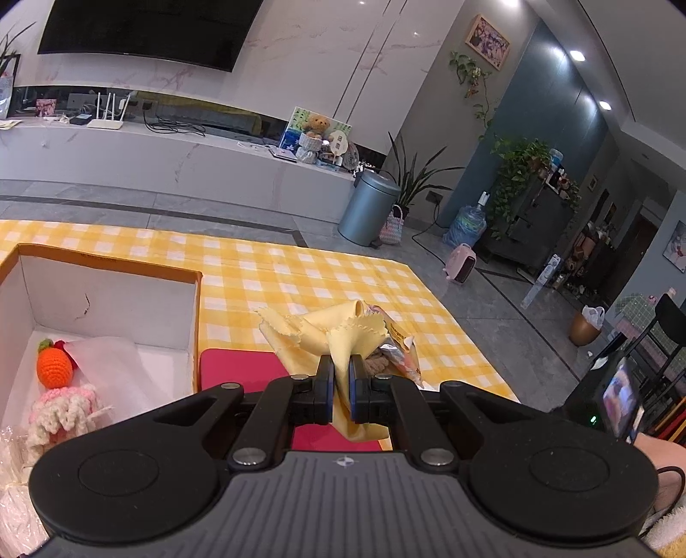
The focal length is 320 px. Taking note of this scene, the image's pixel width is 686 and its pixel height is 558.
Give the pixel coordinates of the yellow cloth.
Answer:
(343,331)

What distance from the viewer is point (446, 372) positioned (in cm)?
48.9

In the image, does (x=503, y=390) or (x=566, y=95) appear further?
(x=566, y=95)

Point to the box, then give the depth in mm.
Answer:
(107, 275), 238 mm

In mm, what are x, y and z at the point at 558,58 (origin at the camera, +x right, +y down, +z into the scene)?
(1981, -2109, 1881)

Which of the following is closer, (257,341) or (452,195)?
(257,341)

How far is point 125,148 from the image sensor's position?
1.159 meters

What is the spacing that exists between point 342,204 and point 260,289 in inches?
57.94

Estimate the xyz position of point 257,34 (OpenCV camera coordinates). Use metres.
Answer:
(-0.455, -1.310, 1.244)

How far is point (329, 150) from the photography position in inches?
69.39

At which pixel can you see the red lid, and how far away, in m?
(240, 369), 0.208 m

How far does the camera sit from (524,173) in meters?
2.306

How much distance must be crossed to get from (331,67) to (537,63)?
1893mm

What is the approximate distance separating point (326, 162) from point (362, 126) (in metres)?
0.370

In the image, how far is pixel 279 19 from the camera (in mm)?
1228

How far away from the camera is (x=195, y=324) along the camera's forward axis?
22.5 cm

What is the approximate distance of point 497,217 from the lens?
2566 millimetres

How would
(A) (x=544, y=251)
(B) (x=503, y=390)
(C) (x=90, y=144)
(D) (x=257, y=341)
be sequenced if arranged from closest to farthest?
(D) (x=257, y=341), (B) (x=503, y=390), (C) (x=90, y=144), (A) (x=544, y=251)

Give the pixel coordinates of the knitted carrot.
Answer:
(54, 369)

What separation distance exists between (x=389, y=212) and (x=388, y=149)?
21.99 inches

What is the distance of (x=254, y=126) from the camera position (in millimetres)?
1606
